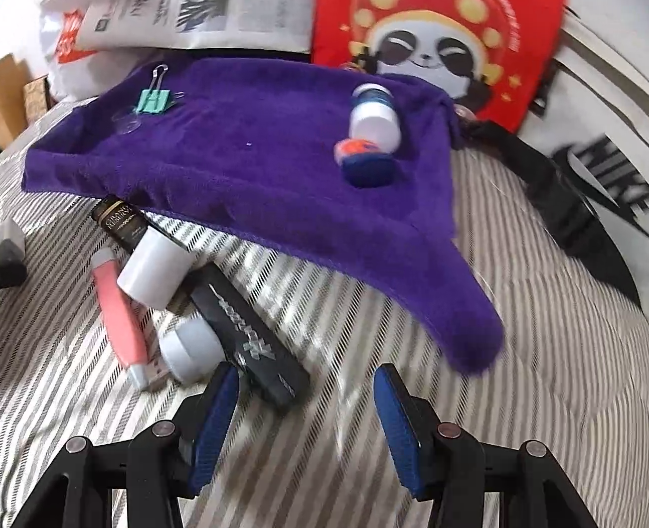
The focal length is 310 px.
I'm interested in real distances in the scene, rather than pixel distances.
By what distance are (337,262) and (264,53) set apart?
0.269 metres

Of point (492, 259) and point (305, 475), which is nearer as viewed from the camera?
point (305, 475)

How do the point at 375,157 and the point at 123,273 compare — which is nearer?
the point at 123,273

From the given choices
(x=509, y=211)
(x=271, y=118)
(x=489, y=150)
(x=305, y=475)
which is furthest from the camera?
(x=489, y=150)

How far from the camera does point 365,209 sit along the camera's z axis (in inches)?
7.36

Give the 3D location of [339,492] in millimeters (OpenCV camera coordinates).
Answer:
(7, 90, 98)

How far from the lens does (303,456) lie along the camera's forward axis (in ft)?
0.348

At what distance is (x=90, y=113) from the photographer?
210mm

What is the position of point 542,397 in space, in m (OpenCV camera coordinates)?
(0.122, 0.070, 0.127)

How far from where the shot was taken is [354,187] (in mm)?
198

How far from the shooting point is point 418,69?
24.7 cm

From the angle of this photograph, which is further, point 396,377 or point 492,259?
point 492,259

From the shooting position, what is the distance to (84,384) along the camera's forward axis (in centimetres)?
10.8

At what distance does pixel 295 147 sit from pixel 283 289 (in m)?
0.121

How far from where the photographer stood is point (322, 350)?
13.5cm

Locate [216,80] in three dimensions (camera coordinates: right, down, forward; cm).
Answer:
(-11.4, -20.4, 28.1)

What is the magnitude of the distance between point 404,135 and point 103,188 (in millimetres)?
241

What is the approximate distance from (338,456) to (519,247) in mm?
187

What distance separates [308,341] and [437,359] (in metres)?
0.063

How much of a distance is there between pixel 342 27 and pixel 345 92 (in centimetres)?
7.3

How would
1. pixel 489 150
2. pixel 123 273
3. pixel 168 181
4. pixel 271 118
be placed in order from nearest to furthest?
pixel 123 273, pixel 168 181, pixel 271 118, pixel 489 150

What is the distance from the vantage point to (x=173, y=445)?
6.3cm

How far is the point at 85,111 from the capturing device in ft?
0.669
